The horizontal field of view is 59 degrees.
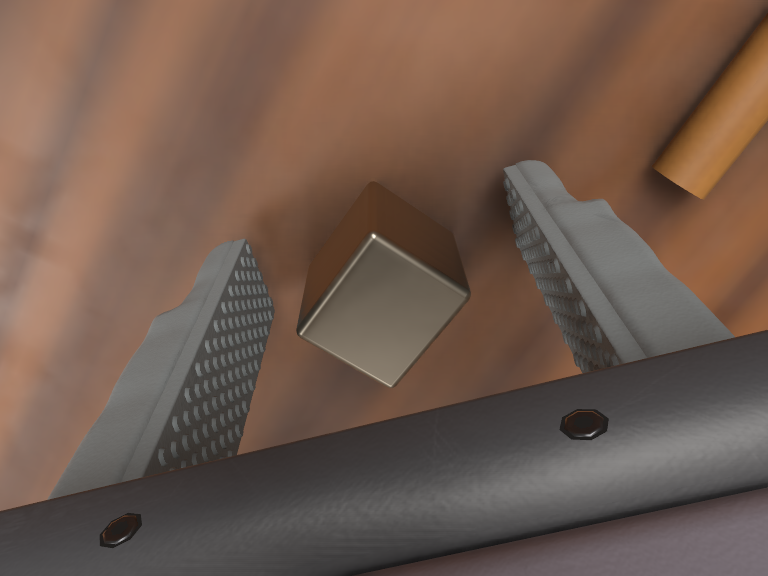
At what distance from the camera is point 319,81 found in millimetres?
176

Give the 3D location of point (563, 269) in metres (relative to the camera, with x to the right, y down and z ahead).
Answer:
(0.032, -0.003, 0.121)

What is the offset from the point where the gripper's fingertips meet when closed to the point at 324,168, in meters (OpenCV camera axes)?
(-0.016, -0.020, 0.001)

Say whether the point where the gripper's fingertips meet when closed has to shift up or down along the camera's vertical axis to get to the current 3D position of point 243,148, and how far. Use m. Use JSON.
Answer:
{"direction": "up", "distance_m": 0.025}

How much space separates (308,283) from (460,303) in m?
0.04

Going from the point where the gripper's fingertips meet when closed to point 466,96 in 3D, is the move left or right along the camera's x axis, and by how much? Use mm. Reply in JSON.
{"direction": "right", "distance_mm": 22}

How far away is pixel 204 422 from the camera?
126 millimetres

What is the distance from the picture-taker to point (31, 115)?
17.8cm

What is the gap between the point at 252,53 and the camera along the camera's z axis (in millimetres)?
172

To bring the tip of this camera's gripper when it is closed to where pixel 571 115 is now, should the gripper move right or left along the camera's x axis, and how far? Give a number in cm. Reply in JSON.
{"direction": "right", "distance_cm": 5.1}

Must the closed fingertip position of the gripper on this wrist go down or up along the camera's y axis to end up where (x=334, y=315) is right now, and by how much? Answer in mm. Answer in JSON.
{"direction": "down", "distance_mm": 19}

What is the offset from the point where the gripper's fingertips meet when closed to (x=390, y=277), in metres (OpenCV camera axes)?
(0.002, 0.010, -0.028)

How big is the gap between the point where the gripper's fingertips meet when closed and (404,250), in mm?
31

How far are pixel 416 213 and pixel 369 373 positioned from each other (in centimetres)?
4.7

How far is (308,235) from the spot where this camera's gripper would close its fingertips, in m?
0.02

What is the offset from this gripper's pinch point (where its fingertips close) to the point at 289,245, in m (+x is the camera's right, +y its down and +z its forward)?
(-0.027, 0.000, 0.011)

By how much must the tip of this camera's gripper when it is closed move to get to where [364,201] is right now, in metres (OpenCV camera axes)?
(-0.005, -0.010, -0.009)

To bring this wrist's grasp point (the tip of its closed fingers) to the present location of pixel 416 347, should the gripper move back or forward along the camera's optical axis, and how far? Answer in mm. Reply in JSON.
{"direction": "back", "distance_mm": 20}

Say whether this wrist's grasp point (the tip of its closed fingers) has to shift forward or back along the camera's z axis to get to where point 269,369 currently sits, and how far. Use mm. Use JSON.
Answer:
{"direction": "forward", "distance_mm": 30}

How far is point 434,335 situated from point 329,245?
0.04 m
